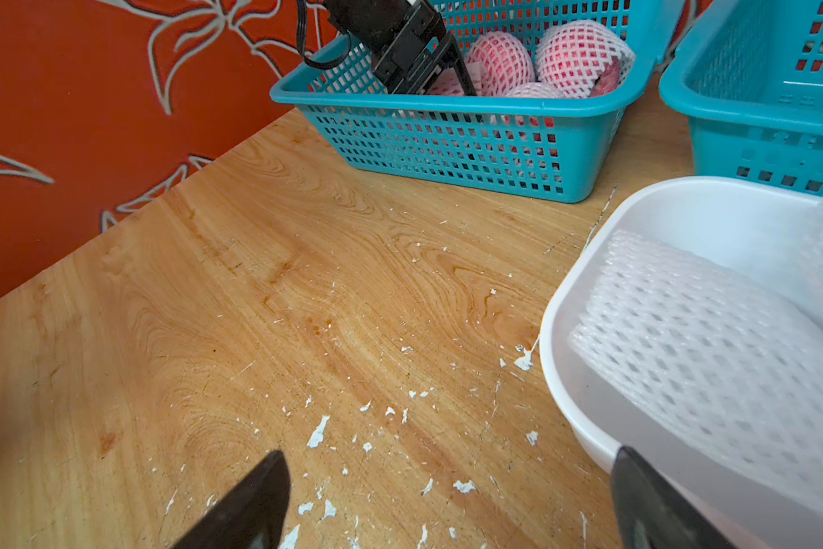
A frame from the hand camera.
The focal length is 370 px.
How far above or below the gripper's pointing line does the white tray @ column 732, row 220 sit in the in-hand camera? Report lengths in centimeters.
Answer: up by 0.8 centimetres
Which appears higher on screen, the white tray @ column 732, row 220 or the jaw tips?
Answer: the white tray @ column 732, row 220
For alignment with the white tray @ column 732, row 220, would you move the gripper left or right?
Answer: right
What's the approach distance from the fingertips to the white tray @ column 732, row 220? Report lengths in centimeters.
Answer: approx. 14.0 centimetres
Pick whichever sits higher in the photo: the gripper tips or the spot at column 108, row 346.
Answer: the spot at column 108, row 346
